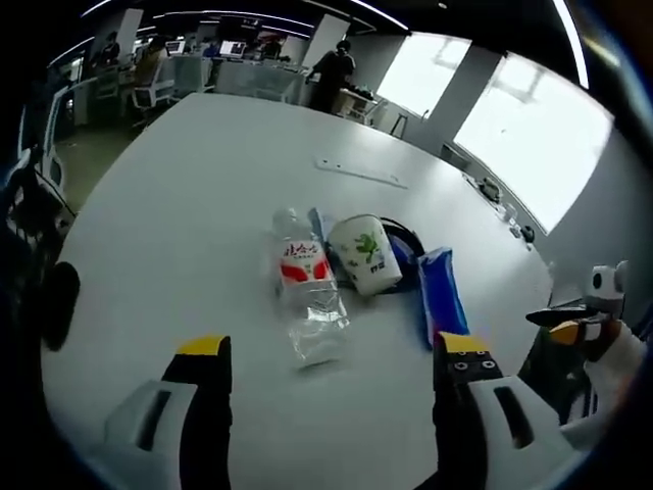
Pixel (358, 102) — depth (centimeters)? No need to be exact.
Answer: 296 cm.
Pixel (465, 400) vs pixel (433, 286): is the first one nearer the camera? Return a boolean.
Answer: True
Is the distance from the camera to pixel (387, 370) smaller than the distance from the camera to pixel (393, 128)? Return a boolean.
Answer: True
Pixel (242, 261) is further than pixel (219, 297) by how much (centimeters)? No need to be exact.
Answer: 4 cm.
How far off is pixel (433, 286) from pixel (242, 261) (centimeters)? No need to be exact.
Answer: 24 cm.
